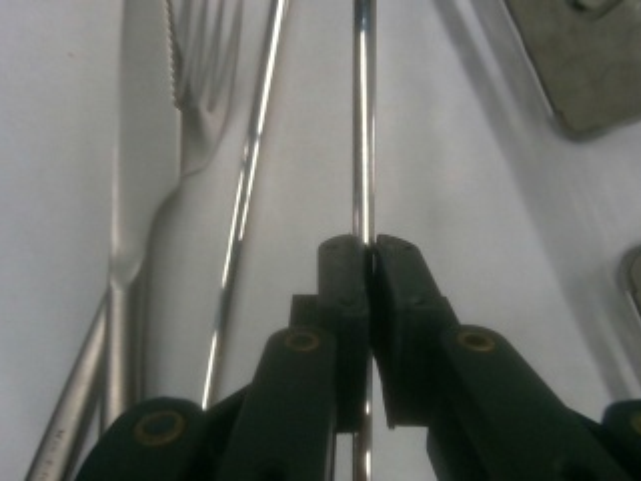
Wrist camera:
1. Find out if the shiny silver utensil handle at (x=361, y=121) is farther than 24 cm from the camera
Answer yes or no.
no
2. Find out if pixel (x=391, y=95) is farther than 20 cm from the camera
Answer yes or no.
no
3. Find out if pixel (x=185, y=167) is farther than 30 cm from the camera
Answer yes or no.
no
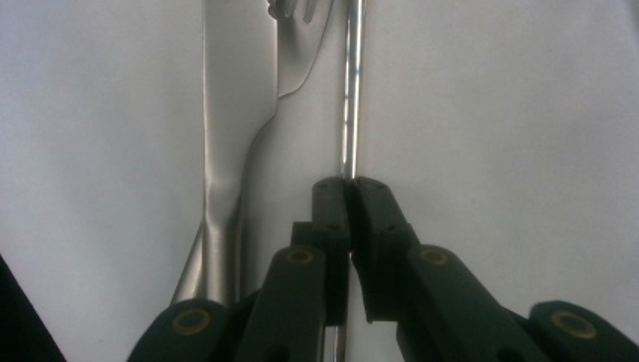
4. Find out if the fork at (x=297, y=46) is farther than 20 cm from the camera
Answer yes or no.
no
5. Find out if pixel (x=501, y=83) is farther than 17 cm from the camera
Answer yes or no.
no
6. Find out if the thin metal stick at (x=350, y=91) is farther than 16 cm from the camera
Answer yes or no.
no
